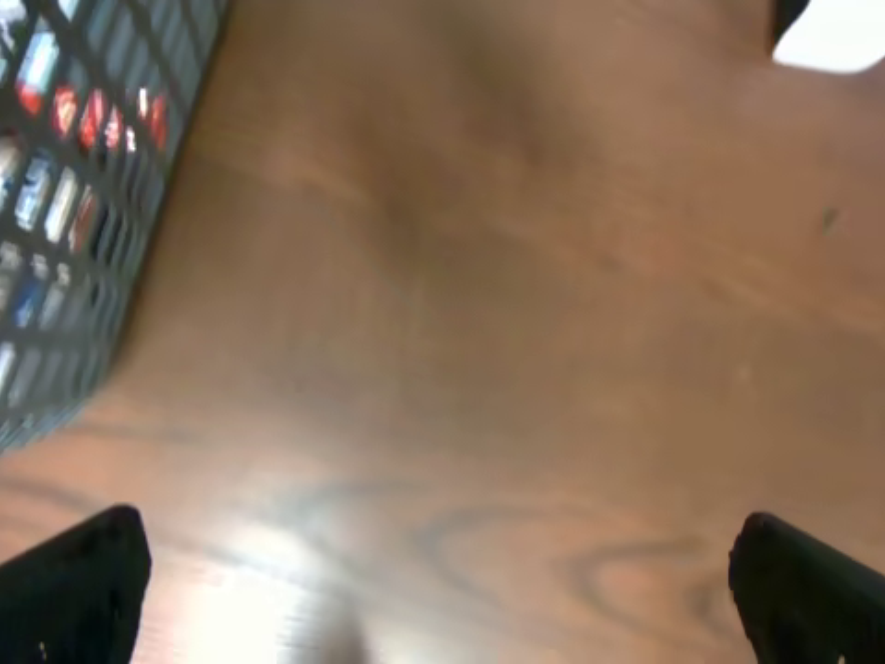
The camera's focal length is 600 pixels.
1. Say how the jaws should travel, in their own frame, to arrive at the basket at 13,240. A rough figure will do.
left: 15 centimetres / up: 1 centimetre / forward: 13 centimetres
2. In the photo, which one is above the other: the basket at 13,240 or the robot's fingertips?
the basket at 13,240
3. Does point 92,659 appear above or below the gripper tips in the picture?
below
